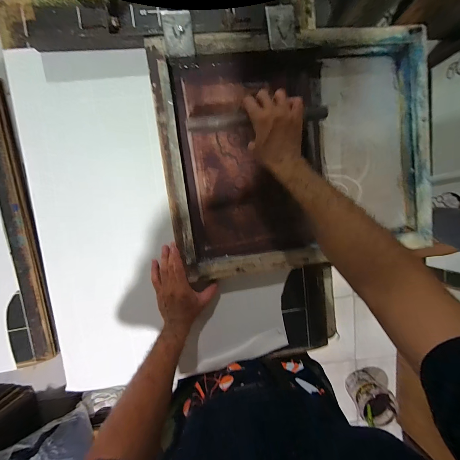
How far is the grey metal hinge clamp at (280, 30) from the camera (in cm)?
43.6
